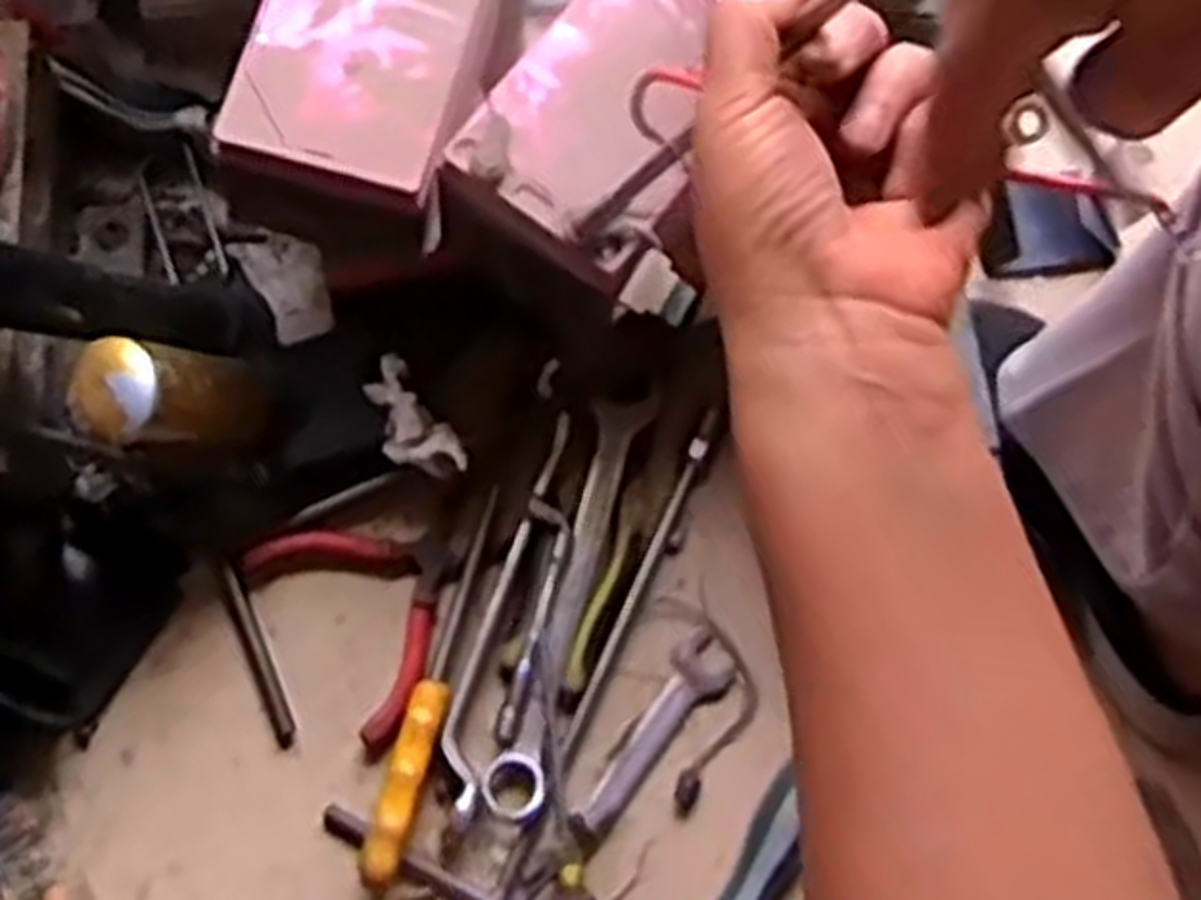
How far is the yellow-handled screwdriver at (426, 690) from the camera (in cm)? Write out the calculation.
Opposite edges: (490, 486), (370, 893)
Actual size across the view ≈ 20.9 cm
Size in the image = √((490 − 370)² + (893 − 486)²) = 424 px
Focal length ≈ 1460 px
Distance = focal length × actual size / size in the image = 1460 × 20.9 / 424 = 72.0 cm
